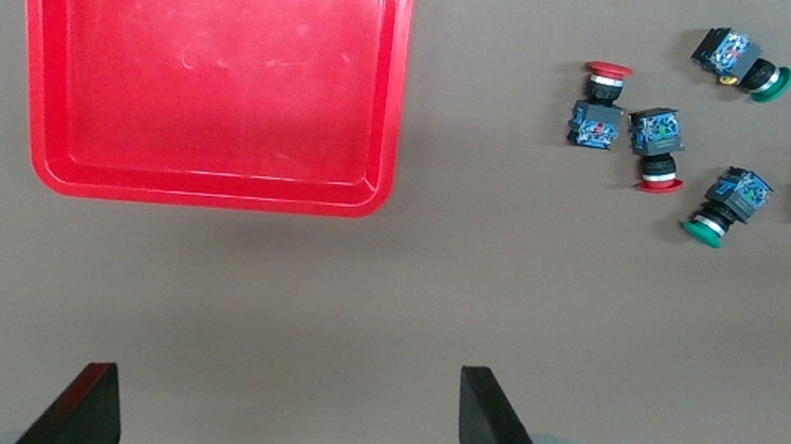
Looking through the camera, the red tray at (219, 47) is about 53.3 cm away.
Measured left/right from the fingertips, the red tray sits 9.0 cm left.
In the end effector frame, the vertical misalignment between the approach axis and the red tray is 13.2 cm up.
